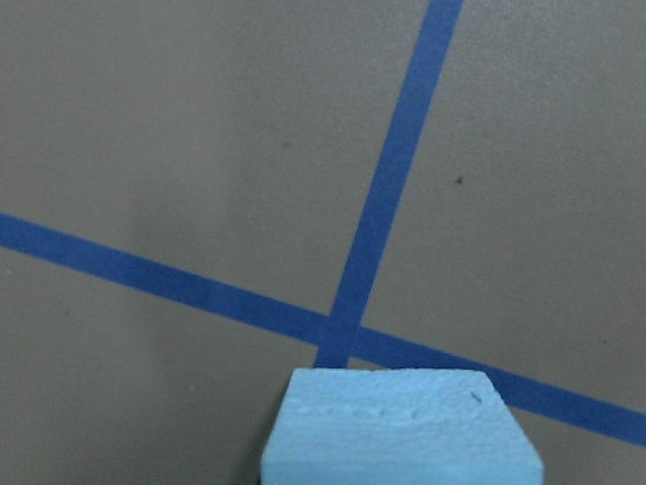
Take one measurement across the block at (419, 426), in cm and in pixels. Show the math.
Physical size: about 5.5 cm
Edge pixels: (274, 426), (518, 426)
Apparent size = 518 - 274 = 244 px
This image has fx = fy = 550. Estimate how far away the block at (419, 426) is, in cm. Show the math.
Depth = focal length * physical size / apparent size = 550 * 5.5 / 244 = 12.4 cm
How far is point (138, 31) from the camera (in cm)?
17.2
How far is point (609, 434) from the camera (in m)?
0.171
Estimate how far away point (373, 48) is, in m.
0.171
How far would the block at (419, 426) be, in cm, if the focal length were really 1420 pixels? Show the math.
Depth = focal length * physical size / apparent size = 1420 * 5.5 / 244 = 32.0 cm
